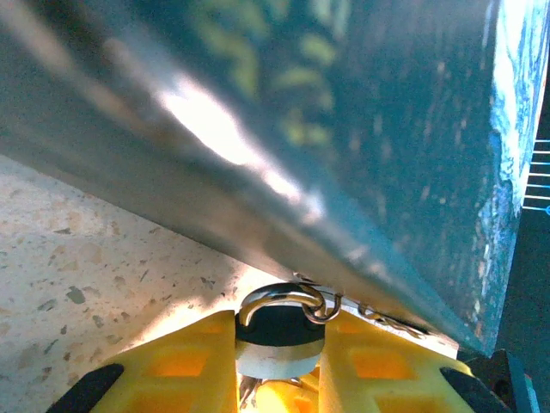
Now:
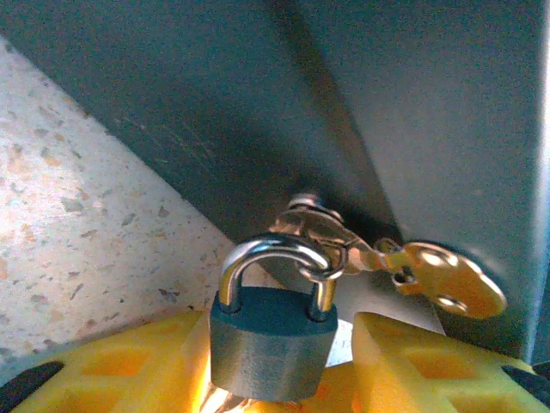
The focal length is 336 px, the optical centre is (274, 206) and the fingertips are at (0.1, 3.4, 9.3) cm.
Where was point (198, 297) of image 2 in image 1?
[228, 286]
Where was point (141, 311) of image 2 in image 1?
[187, 294]
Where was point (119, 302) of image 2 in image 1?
[171, 286]
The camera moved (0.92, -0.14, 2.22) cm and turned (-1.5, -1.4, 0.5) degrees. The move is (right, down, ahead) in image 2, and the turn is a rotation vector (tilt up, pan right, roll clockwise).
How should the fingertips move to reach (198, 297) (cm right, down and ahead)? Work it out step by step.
Match in image 1: (228, 286)
Lens distortion: small
With the camera's turn undone = (228, 286) rotated by (1.5, 1.4, -0.5) degrees = (237, 277)
Shift in x = 237 - 198 = 39 px
Pixels from centre = 237 - 274 = -37 px
Depth = (focal length * move right - pixels from centre * move ahead) / shift = (336 * 0.92 - (-37) * 2.22) / 39 = (309.12 - (-82.14)) / 39 = 391.26 / 39 = 10.0 cm
Right of the camera = (x - centre x) * depth / focal length = (198 - 274) * 10.0 / 336 = -2.3 cm
Down from the camera = (y - centre y) * depth / focal length = (297 - 206) * 10.0 / 336 = 2.7 cm
From the fingertips = (right, down, depth) - fingertips = (-2.3, 2.7, 10.0) - (0.1, 3.4, 9.3) = (-2.4, -0.7, 0.7) cm
If I closed now, would that point be between the fingertips? maybe
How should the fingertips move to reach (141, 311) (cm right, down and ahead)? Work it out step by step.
Match in image 1: (187, 294)
Lens distortion: small
With the camera's turn undone = (187, 294) rotated by (1.5, 1.4, -0.5) degrees = (197, 285)
Shift in x = 197 - 141 = 56 px
Pixels from centre = 197 - 274 = -77 px
Depth = (focal length * move right - pixels from centre * move ahead) / shift = (336 * 0.92 - (-77) * 2.22) / 56 = (309.12 - (-170.94)) / 56 = 480.06 / 56 = 8.6 cm
Right of the camera = (x - centre x) * depth / focal length = (141 - 274) * 8.6 / 336 = -3.4 cm
Down from the camera = (y - centre y) * depth / focal length = (311 - 206) * 8.6 / 336 = 2.7 cm
From the fingertips = (right, down, depth) - fingertips = (-3.4, 2.7, 8.6) - (0.1, 3.4, 9.3) = (-3.5, -0.7, -0.7) cm
If I closed now, would that point be between the fingertips? maybe
